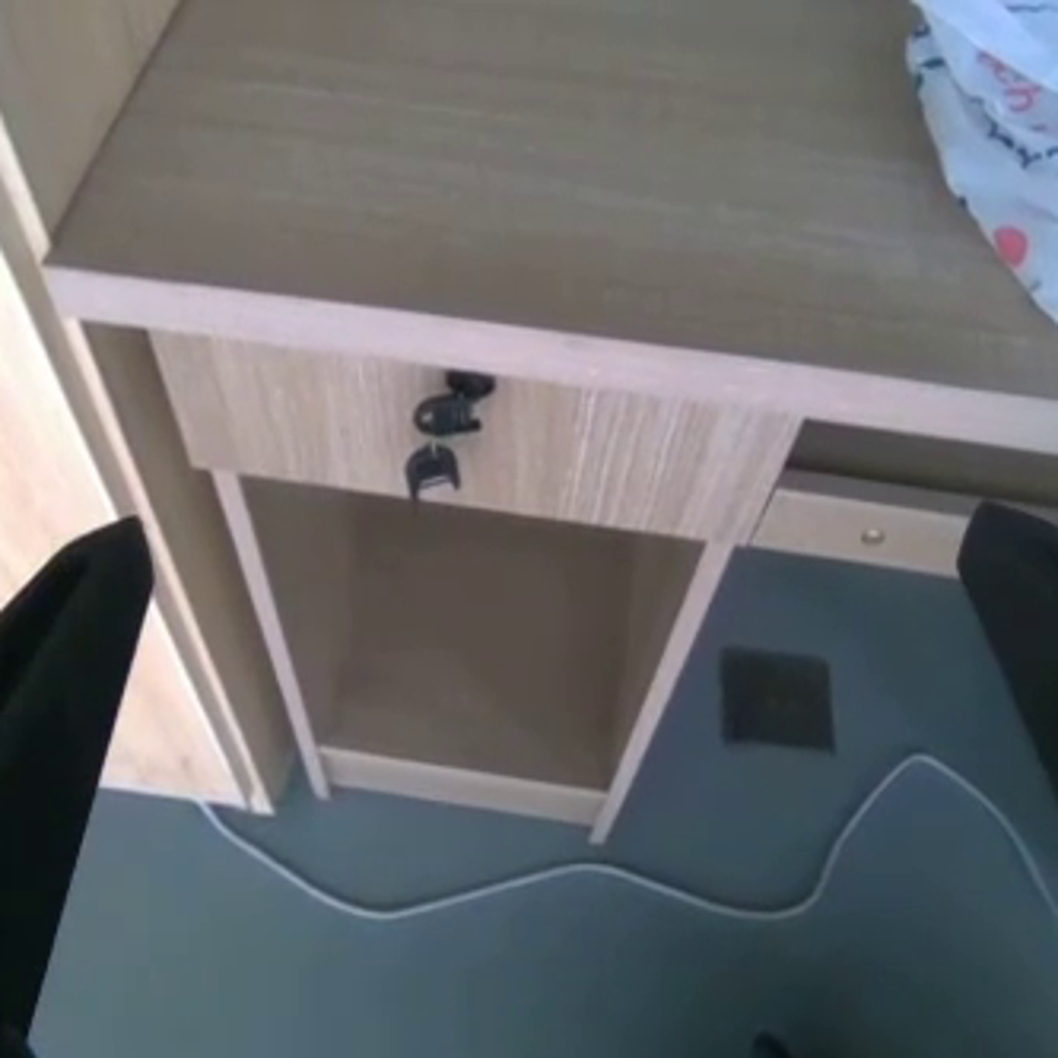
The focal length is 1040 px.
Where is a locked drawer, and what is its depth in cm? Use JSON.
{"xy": [576, 455], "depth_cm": 48.6}
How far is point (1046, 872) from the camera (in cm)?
101.9
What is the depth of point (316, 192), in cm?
44.0
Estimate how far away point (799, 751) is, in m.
1.066
